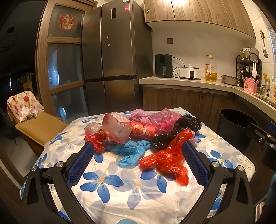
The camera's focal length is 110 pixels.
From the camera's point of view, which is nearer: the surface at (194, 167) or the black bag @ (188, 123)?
The surface at (194, 167)
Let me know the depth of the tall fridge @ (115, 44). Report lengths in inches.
About 34.2 inches
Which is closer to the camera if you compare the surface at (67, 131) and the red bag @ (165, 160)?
The red bag @ (165, 160)
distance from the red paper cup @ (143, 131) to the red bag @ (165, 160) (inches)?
About 5.0 inches
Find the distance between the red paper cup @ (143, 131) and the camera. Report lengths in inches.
About 13.2 inches
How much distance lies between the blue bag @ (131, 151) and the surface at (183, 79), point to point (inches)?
About 39.8 inches
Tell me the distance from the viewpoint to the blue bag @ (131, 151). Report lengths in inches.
About 11.3 inches
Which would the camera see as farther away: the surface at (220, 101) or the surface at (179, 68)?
The surface at (179, 68)
